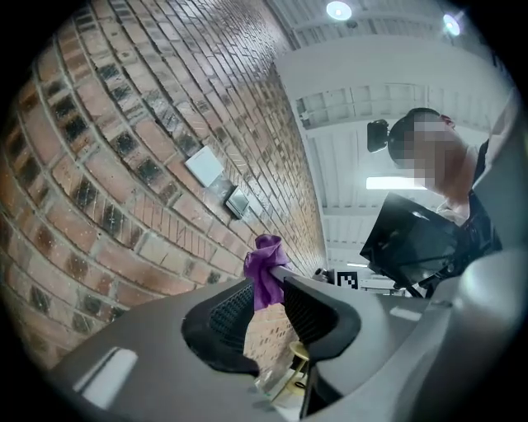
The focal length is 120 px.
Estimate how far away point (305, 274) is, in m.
1.252
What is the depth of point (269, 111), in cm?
60.9
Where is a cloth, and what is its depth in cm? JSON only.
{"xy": [266, 268], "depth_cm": 24.4}
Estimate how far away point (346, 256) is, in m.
3.208
